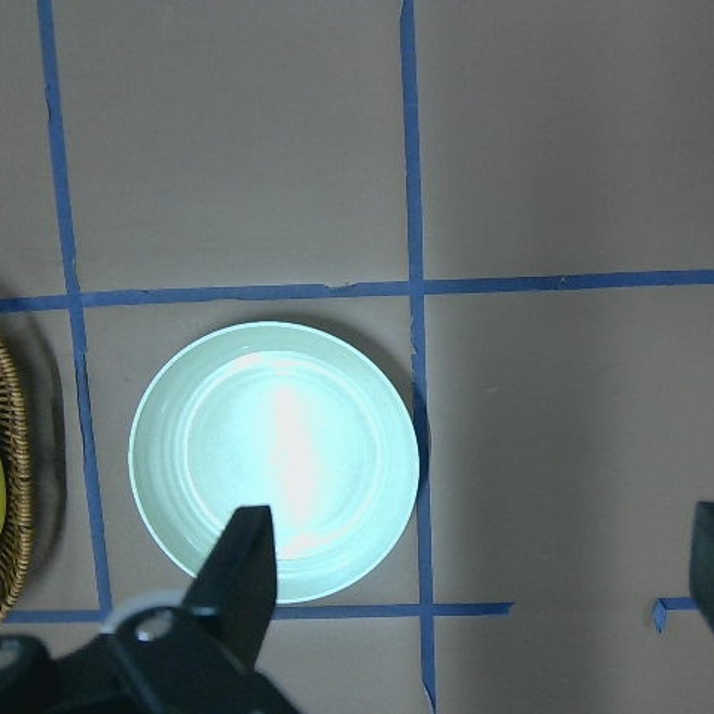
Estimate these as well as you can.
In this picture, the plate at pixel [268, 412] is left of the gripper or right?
left
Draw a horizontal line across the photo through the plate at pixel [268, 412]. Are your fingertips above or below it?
below
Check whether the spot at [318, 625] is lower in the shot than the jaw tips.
yes
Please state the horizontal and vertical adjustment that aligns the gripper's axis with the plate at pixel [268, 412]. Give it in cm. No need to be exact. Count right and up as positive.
-13, -7
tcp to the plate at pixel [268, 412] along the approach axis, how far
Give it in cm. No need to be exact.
31
